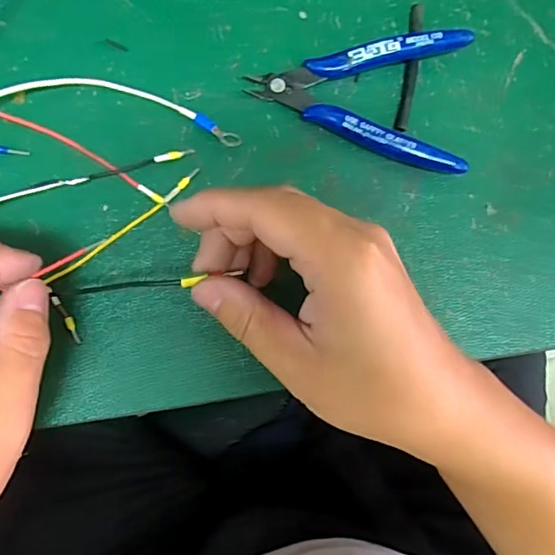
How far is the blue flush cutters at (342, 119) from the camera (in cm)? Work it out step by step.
Edges: (244, 77), (467, 170)
True size ≈ 13.0 cm
Size in pixels = √((467 − 244)² + (170 − 77)²) = 242 px
Focal length ≈ 510 px
Distance from the camera = focal length × true size ÷ size in pixels = 510 × 13.0 ÷ 242 = 27.4 cm
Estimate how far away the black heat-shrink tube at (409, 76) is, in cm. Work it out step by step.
Edges: (419, 4), (400, 131)
True size ≈ 7.3 cm
Size in pixels = √((419 − 400)² + (131 − 4)²) = 128 px
Distance from the camera = focal length × true size ÷ size in pixels = 510 × 7.3 ÷ 128 = 29.1 cm
